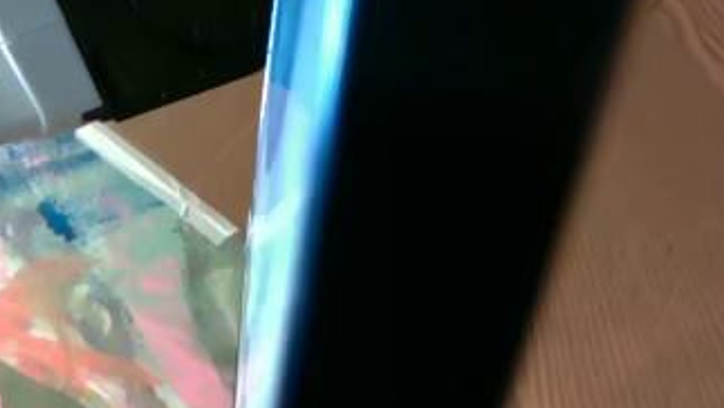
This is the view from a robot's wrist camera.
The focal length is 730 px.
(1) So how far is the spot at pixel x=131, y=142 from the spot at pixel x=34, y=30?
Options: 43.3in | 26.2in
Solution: 26.2in
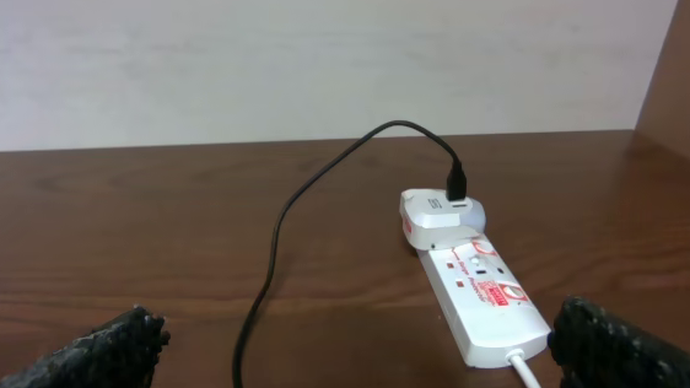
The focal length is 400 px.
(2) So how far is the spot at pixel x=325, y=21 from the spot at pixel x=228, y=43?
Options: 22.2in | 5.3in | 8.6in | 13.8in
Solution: 5.3in
